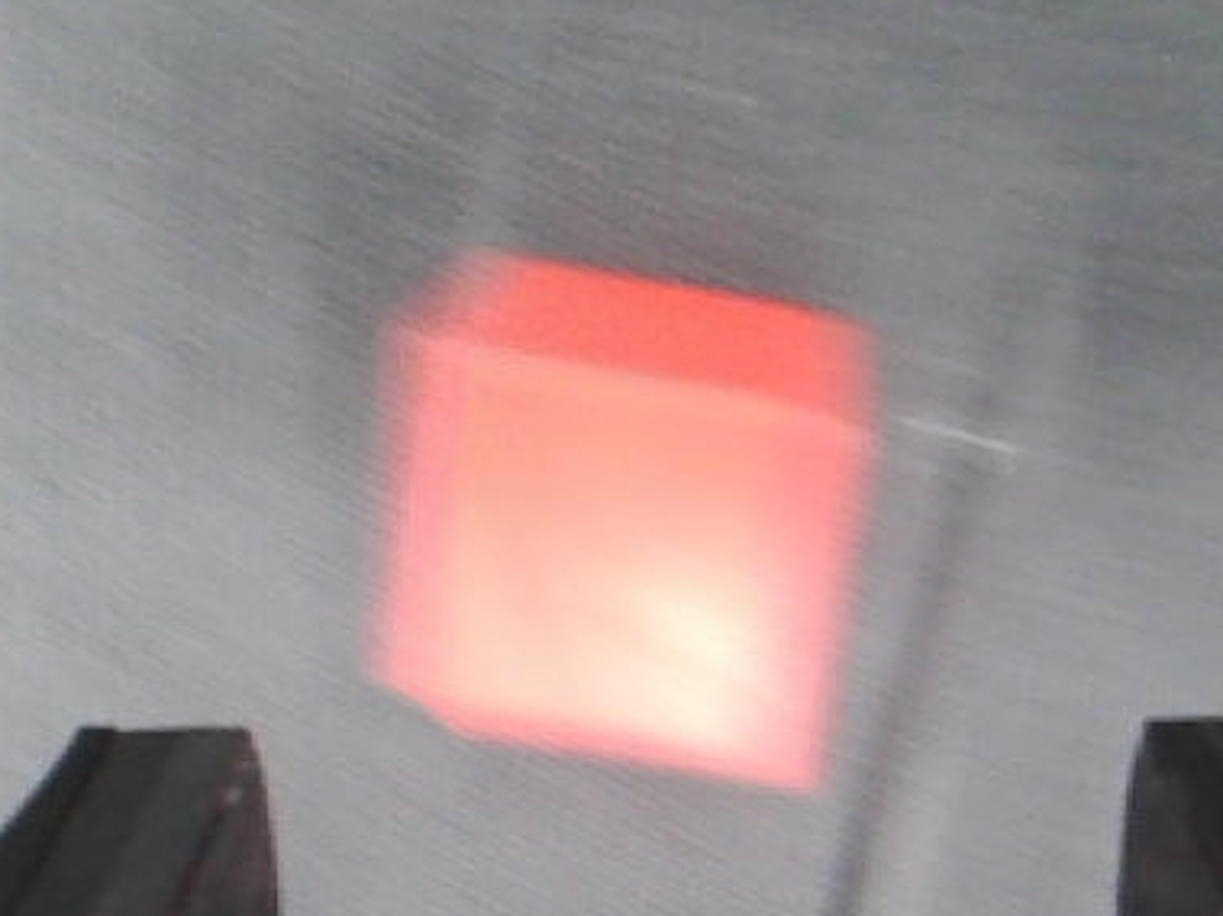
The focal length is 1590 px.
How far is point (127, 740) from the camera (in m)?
0.108
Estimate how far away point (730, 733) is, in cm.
13.3
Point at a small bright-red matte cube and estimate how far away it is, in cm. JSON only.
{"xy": [627, 466], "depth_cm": 12.7}
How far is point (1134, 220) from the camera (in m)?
0.153
